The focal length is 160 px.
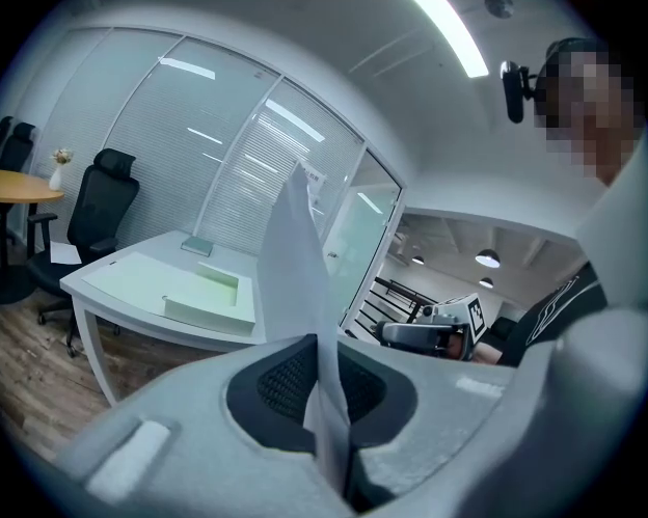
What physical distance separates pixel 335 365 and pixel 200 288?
60.8 cm

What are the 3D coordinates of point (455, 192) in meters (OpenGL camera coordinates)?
(1.707, 0.857, -1.602)

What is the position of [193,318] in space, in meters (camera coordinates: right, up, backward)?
(-0.332, -0.153, -0.316)

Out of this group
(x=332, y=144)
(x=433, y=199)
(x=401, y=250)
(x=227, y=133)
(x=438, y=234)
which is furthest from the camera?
(x=401, y=250)

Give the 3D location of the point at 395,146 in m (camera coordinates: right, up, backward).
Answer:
(0.960, 1.501, -1.735)

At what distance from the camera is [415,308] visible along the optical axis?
168.3 cm

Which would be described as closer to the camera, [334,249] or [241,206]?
[241,206]

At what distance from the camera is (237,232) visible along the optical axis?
115.9 centimetres

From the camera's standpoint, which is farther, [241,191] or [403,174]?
[403,174]

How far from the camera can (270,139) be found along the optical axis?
1.071m

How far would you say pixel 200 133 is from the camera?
796 mm

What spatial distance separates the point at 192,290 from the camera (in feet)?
1.472

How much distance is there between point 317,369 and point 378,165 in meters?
2.205

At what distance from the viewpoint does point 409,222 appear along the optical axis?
4.350 metres

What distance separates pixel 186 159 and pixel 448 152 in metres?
3.216

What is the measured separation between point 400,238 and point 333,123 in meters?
4.356

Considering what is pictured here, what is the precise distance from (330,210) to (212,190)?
1.074 metres

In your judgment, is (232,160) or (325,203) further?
(325,203)

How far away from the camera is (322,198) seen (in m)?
1.465

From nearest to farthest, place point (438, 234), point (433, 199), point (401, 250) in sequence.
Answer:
point (433, 199) → point (438, 234) → point (401, 250)

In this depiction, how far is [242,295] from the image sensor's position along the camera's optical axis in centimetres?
48.0

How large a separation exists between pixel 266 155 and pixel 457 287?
6.240 meters

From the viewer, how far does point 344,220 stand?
170.4cm
